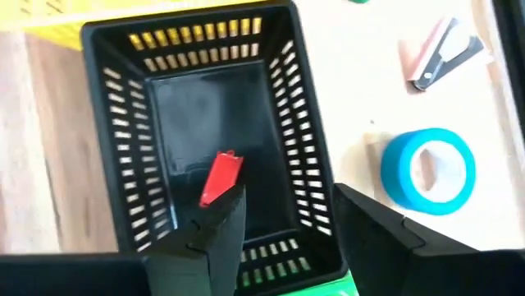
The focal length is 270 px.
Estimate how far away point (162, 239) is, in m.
0.064
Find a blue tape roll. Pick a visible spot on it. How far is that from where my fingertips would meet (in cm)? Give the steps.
Where the fingertips would meet: at (292, 194), depth ≈ 10.9 cm
Blue tape roll: at (404, 147), depth ≈ 18.3 cm
Forward = object depth − fingertip depth = 18.3 − 10.9 = 7.4 cm
Right of the fingertips ≈ 8.5 cm
Down from the fingertips ≈ -1.9 cm
Total distance = √(forward² + right² + down²) = √(7.4² + 8.5² + (-1.9)²) = 11.4 cm
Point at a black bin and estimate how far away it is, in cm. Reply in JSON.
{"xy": [201, 85], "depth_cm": 18.8}
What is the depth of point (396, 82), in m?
0.210
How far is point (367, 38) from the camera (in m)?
0.209
